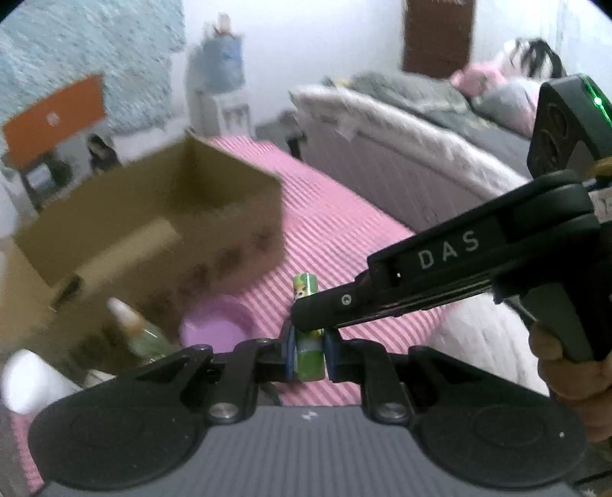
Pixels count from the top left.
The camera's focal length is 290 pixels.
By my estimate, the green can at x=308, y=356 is 5.2 inches from the camera.
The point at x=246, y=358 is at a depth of 3.5 inches.
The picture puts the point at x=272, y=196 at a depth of 10.0 inches.
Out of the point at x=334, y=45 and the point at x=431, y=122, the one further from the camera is the point at x=334, y=45.
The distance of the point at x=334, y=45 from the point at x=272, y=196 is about 99.1 inches.
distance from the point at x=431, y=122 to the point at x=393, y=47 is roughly 107.8 inches
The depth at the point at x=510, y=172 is 17.2 inches.
